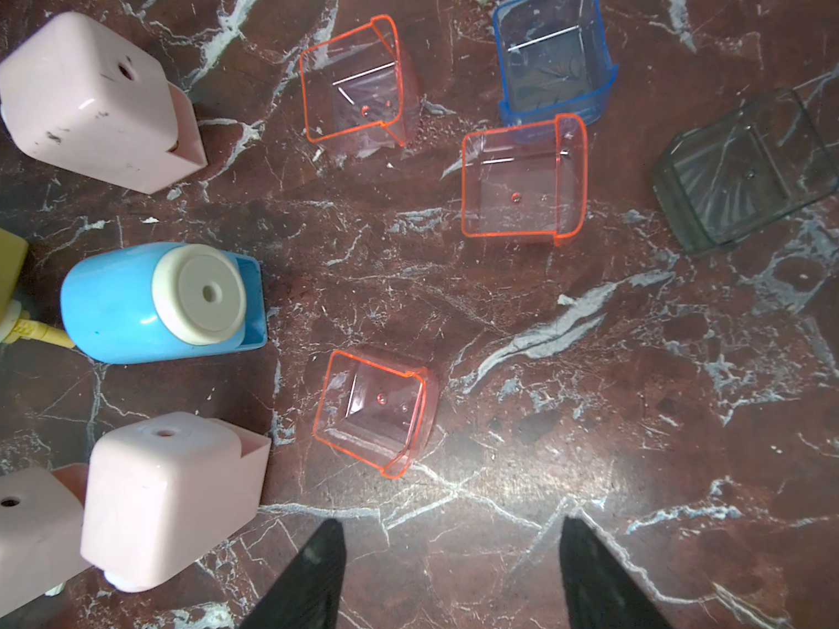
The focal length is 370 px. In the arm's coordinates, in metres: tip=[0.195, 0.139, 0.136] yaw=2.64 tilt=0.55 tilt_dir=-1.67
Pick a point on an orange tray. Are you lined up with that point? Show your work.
Orange tray: pixel (374, 413)
Spot straight below the gripper: (502, 427)
Gap right in the image ~ -0.081 m
Gap up in the image ~ 0.004 m
Image right, in the arm's axes = (cos(yaw), sin(yaw)) = (cos(2.64), sin(2.64)) = (-0.877, 0.481)
Image up, in the arm's axes = (-sin(yaw), cos(yaw)) = (-0.481, -0.877)
Move = gap right * image right + gap up * image up = -0.081 * (-0.877, 0.481) + 0.004 * (-0.481, -0.877) = (0.069, -0.042) m
Target = tip + move = (0.195, 0.139) + (0.069, -0.042) = (0.264, 0.097) m
Distance to move = sqrt(0.069**2 + (-0.042)**2) = 0.081 m
Lined up (within 0.02 m)? 0.081 >= 0.02, so no
